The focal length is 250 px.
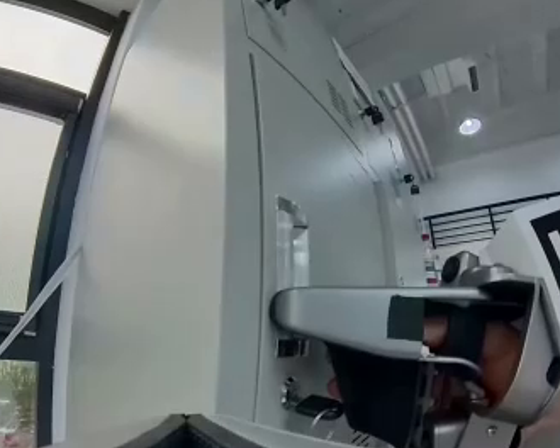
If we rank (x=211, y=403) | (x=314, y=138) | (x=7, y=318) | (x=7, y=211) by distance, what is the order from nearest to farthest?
1. (x=211, y=403)
2. (x=314, y=138)
3. (x=7, y=318)
4. (x=7, y=211)

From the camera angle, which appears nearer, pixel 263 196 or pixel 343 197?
pixel 263 196

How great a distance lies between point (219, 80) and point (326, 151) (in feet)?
0.479

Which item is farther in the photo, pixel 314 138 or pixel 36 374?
pixel 36 374

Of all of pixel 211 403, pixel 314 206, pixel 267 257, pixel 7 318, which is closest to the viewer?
pixel 211 403

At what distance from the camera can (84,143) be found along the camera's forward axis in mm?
713

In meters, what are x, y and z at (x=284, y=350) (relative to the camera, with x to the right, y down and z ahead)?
(0.006, 0.077, 0.151)

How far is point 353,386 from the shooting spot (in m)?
0.140

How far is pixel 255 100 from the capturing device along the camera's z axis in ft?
0.683

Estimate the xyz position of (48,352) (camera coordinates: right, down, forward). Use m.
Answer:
(-0.577, 0.312, 0.415)

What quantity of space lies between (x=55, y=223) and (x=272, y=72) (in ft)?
2.383

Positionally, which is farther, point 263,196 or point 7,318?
point 7,318

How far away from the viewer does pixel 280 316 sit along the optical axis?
0.139 metres

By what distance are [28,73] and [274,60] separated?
0.976 meters

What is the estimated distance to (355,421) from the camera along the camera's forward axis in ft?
0.450

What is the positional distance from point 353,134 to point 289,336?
35.9 cm

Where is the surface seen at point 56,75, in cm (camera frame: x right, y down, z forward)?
(-76.3, -64.4, 71.5)

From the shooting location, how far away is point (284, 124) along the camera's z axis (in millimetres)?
232

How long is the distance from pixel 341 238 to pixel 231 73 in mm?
174

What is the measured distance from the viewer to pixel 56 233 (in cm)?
56.7

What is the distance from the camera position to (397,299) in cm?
11.1

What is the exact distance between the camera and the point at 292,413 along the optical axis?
14.7 cm

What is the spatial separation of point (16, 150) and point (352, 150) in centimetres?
97.3
